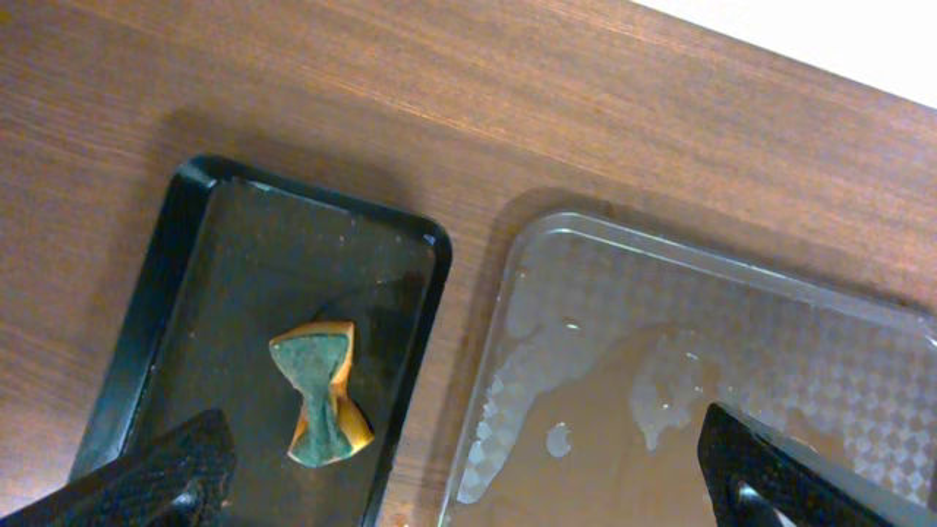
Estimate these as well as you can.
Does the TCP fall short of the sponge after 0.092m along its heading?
yes

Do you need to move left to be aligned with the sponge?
yes

